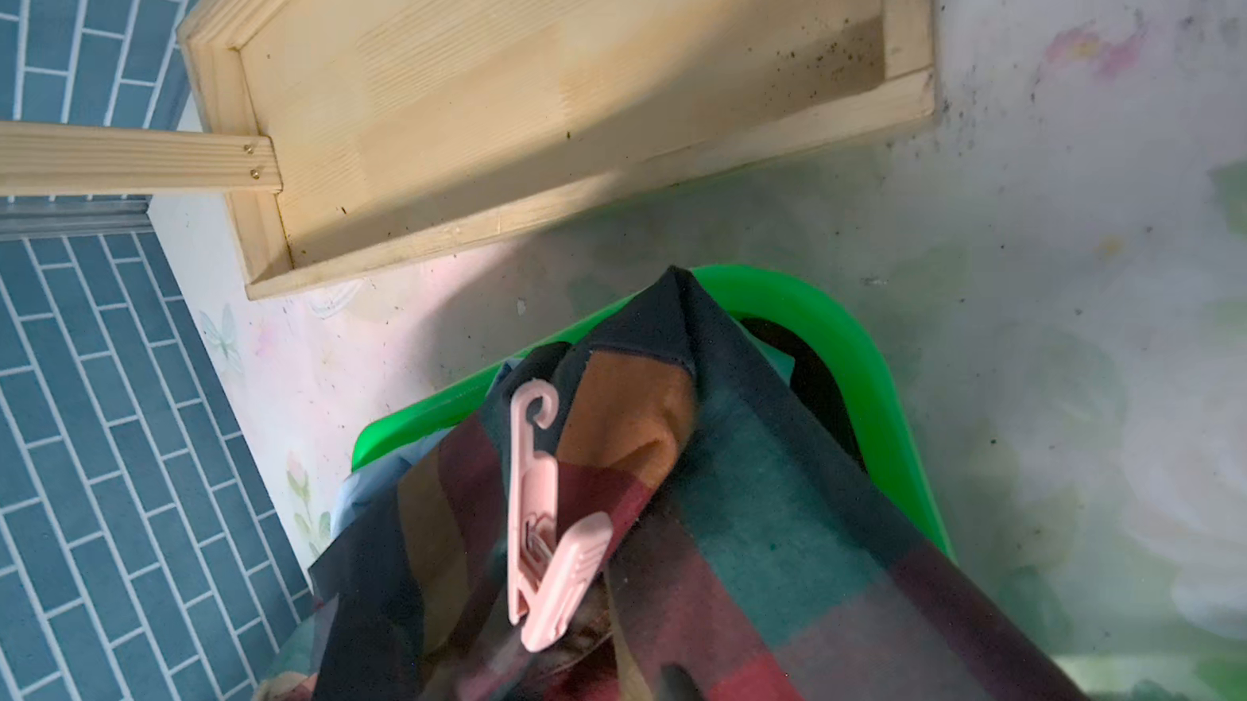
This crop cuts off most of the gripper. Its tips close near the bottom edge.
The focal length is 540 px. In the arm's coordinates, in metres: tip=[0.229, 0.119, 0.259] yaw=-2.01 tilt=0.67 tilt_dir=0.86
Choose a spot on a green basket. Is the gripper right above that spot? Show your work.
Green basket: pixel (842, 336)
Going straight down, the gripper lands at: (724, 495)
Error right in the image ≈ 0.013 m
Error up in the image ≈ 0.034 m
Image right, in the arm's axes = (cos(yaw), sin(yaw)) = (cos(-2.01), sin(-2.01)) = (-0.425, -0.905)
Image up, in the arm's axes = (-sin(yaw), cos(yaw)) = (0.905, -0.425)
Move = error right × image right + error up × image up = 0.013 × (-0.425, -0.905) + 0.034 × (0.905, -0.425) = (0.025, -0.026) m
Target = tip + move = (0.229, 0.119) + (0.025, -0.026) = (0.254, 0.093) m
Length of the move = √(0.025² + (-0.026)²) = 0.036 m
Lined up (within 0.02 m)? 0.036 ≥ 0.02, so no
